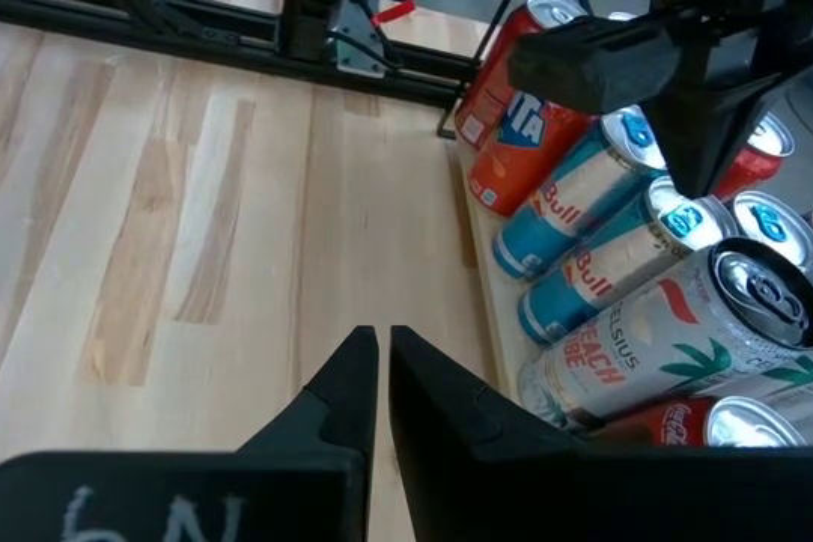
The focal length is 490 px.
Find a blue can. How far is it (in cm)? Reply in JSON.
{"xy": [612, 164], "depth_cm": 27.7}
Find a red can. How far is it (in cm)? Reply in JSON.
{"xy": [494, 88], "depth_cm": 39.0}
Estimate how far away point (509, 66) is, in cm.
19.8
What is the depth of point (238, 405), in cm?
32.6
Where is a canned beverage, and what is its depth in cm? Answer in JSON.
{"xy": [726, 316], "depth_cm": 19.6}
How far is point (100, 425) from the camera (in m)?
0.301
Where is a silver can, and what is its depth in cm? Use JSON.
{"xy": [773, 225], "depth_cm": 26.5}
